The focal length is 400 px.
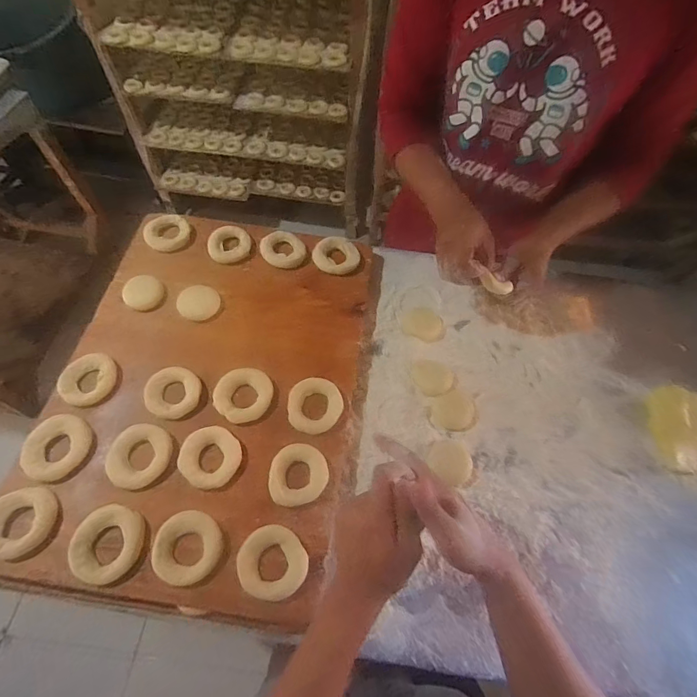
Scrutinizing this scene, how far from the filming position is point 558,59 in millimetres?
549

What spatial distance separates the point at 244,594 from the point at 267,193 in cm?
168.2

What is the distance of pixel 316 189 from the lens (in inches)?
70.82

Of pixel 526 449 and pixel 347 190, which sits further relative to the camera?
pixel 347 190

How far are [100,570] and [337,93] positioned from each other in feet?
5.46

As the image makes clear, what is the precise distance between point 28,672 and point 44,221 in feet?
6.82

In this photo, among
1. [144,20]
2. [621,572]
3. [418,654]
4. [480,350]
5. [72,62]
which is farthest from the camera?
[72,62]

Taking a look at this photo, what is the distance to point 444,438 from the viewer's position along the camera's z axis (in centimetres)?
59.5

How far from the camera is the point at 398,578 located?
1.185 ft

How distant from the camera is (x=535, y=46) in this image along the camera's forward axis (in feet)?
1.79

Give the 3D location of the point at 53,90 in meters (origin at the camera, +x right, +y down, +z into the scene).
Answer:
(-1.321, -1.154, 1.771)

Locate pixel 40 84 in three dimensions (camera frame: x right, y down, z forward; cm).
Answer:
(-135.0, -115.7, 173.1)

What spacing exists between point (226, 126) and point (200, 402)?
58.70 inches

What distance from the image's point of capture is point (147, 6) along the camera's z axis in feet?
4.67

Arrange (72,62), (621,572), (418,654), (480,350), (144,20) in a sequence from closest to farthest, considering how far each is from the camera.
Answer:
(418,654), (621,572), (480,350), (144,20), (72,62)

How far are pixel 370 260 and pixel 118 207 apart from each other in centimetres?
195.3

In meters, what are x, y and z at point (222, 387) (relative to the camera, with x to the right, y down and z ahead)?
(-0.187, 0.058, 0.587)

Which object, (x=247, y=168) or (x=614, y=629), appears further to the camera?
(x=247, y=168)

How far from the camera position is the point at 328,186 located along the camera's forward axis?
1773 mm

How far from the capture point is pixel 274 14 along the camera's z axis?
4.560ft

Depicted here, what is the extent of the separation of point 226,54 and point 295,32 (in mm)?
261

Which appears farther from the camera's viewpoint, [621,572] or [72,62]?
[72,62]

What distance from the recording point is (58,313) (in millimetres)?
1567
